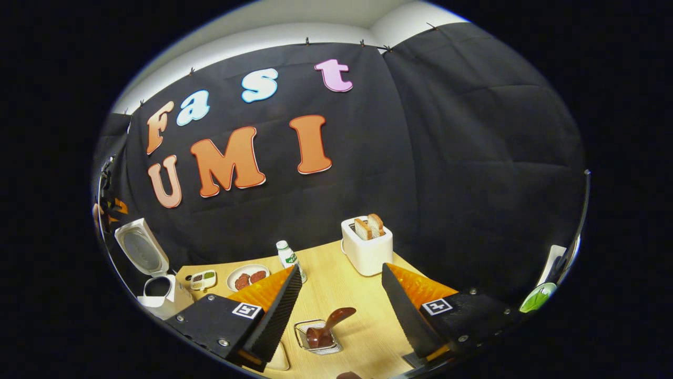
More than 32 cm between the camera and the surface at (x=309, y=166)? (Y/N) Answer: Y
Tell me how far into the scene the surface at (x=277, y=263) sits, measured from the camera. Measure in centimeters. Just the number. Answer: 64.4
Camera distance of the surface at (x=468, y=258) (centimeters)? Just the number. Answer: 59.4
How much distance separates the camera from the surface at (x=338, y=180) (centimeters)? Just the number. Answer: 80.4
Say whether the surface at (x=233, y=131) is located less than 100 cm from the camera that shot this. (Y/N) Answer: Y
